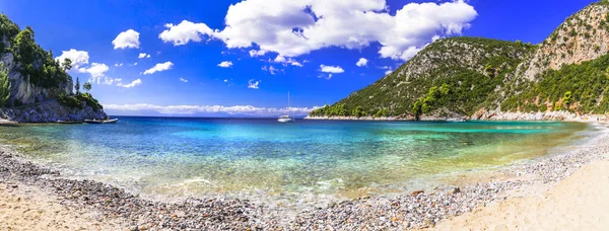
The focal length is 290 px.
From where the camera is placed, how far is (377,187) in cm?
1510

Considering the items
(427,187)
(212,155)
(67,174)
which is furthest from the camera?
(212,155)

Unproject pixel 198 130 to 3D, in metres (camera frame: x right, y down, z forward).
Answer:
(-27.90, 3.87, 77.19)

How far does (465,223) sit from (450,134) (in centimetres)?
5199

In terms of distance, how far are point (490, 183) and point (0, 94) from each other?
107 metres

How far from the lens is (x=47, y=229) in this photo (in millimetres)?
8195

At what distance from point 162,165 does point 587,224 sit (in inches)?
900

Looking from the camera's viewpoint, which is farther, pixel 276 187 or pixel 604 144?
pixel 604 144

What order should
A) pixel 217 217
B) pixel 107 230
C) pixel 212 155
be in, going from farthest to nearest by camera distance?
pixel 212 155 > pixel 217 217 > pixel 107 230

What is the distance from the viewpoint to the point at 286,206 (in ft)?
40.7

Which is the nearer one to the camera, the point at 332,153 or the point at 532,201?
the point at 532,201

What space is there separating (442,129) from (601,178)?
68200mm

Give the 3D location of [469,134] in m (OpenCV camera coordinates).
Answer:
(30.32, 3.45, 53.94)

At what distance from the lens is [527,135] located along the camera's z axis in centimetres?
4756

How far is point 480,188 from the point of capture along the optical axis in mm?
13117

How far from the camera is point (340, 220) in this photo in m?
9.95

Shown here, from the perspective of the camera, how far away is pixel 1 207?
9203 mm

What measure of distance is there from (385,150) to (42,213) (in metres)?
27.7

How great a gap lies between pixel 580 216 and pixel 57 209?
1632cm

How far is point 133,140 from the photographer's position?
43.8m

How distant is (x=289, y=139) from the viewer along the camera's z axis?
153ft

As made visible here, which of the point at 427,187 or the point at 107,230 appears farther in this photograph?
the point at 427,187

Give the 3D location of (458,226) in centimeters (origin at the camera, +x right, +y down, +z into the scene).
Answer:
(448, 324, 855)
